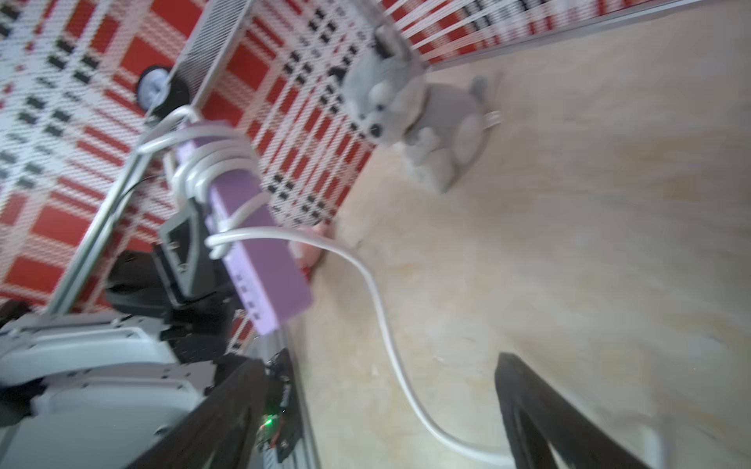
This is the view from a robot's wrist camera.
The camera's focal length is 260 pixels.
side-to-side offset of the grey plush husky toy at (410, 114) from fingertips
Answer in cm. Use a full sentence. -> Lining my fingers up with the grey plush husky toy at (410, 114) takes a sideways move of 4.1 cm right.
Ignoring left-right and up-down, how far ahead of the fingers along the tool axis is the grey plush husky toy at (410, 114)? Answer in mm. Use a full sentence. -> In the pointing direction, the distance still to close between the jaws and the grey plush husky toy at (410, 114) is 324 mm.
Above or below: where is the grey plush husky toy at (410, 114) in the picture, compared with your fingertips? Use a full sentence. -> In the picture, the grey plush husky toy at (410, 114) is above the fingertips.
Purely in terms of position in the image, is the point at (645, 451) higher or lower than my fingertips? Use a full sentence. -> In the image, the point at (645, 451) appears lower than the fingertips.
